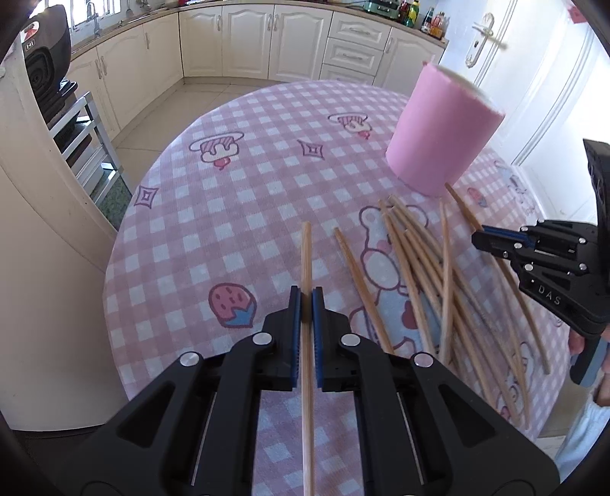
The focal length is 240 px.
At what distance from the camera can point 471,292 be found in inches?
6.03

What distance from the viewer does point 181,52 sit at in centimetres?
130.0

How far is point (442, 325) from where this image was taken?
135 millimetres

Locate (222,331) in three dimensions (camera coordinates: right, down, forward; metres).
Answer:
(-0.048, 0.055, 0.121)

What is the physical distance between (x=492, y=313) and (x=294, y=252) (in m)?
0.177

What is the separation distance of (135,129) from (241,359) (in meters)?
1.816

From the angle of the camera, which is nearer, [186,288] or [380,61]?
[186,288]

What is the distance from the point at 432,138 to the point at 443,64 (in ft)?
5.408

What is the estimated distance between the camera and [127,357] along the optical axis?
0.322 ft

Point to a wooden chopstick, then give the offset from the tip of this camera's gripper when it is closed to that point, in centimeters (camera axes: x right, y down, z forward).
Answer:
[305, 251], offset (0.0, -2.5, 0.9)

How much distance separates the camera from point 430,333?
0.136 metres

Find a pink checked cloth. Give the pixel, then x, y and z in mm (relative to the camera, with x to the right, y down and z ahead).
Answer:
[236,198], at (-52, -27, 169)

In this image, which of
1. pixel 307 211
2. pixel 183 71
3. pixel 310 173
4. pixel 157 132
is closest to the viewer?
pixel 307 211

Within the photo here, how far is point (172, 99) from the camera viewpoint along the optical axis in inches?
56.22

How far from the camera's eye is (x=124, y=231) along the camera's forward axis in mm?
140

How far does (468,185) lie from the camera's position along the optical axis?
229 mm

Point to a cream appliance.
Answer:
[41, 228]

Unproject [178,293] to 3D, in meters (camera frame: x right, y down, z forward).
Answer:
(-0.079, 0.036, 0.127)

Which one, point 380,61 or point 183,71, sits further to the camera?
point 183,71

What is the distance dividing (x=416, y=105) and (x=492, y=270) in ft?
0.542
